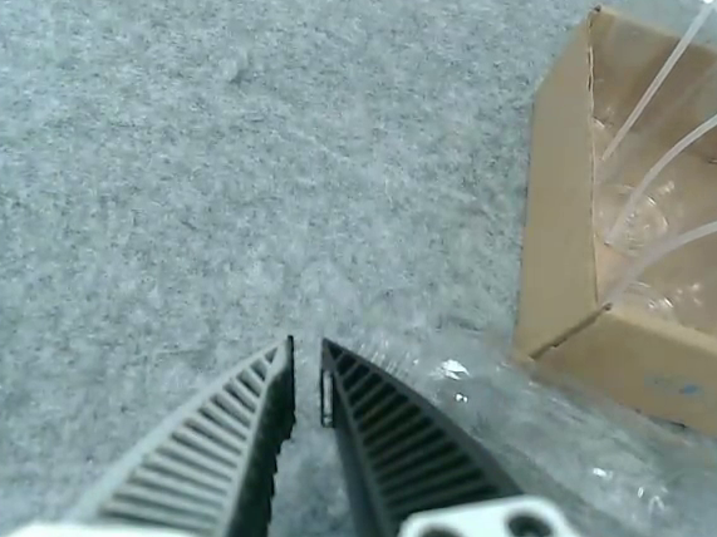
Prompt: Check whether the distance from the camera to the point at column 121, row 208 is below 43 cm. True or false?
Response: true

Prompt: Check whether the distance from the camera to the point at column 87, row 146 is below 40 cm. True or false?
Response: true

Prompt: Check whether the distance from the camera to the point at column 397, row 463 is below 4.1 cm. True or false?
Response: false

Prompt: Check whether the distance from the camera to the point at column 533, row 394 is below 46 cm. True or false?
Response: true

Prompt: Check whether the distance from the camera to the point at column 298, row 161 is below 60 cm. True or false?
Response: true

Prompt: Check whether the distance from the camera to the point at column 23, row 25 is below 10 cm. True or false?
Response: false

Prompt: In the actual world, the point at column 420, row 241 is how far from the point at column 397, row 463? Answer in centimetres.
Response: 15.1 cm

